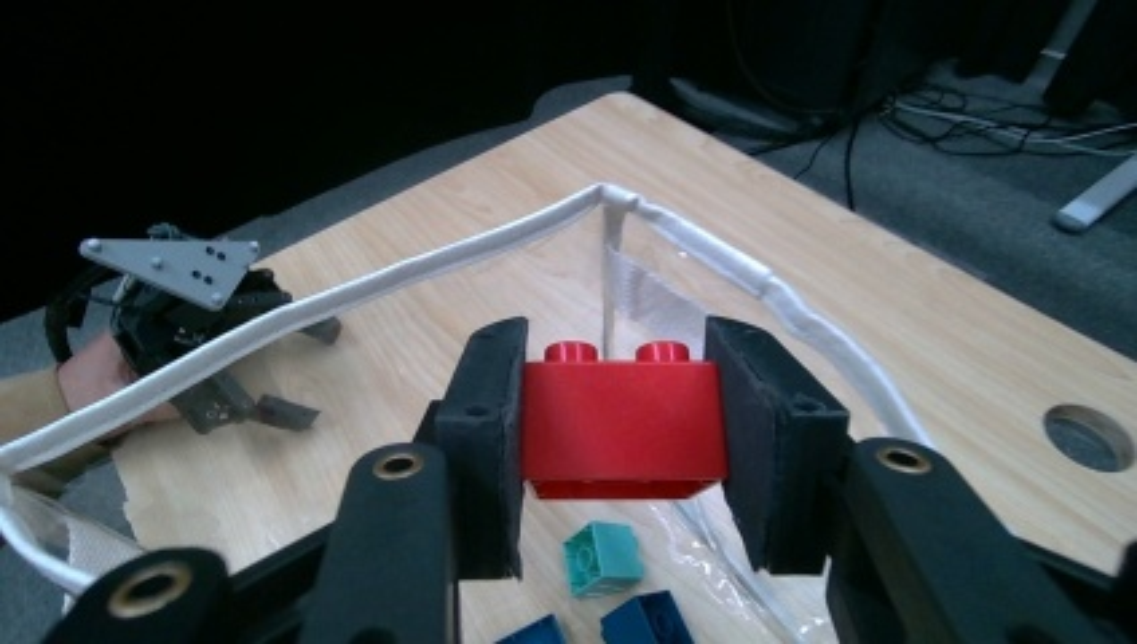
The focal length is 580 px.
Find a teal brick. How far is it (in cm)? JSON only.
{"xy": [602, 559], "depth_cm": 31.3}
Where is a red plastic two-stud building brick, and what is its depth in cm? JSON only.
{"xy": [623, 427], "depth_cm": 9.2}
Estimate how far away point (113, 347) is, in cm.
37.3
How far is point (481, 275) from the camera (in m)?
0.505
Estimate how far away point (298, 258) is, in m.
0.533
